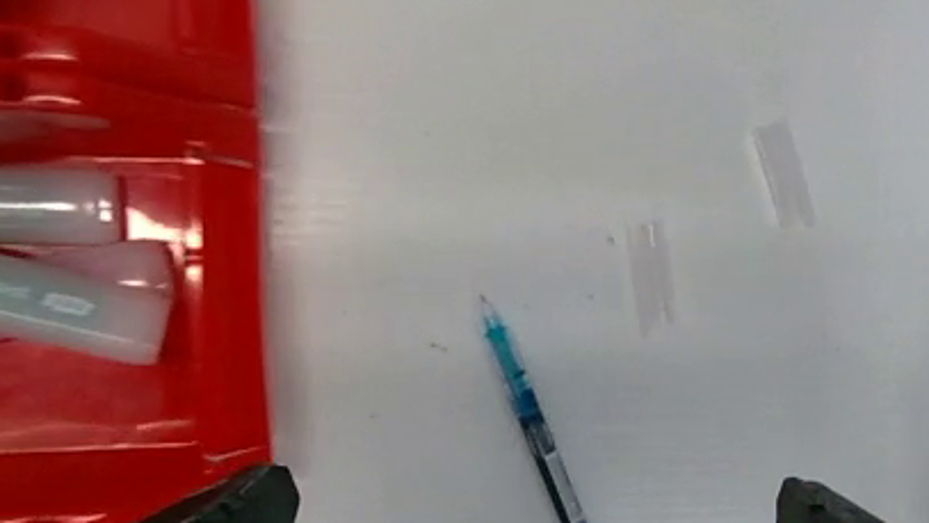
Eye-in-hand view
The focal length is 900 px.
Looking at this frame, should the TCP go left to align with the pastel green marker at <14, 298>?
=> yes
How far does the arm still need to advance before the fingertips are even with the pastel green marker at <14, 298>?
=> 0.104 meters
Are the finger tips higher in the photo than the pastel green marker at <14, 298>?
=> no
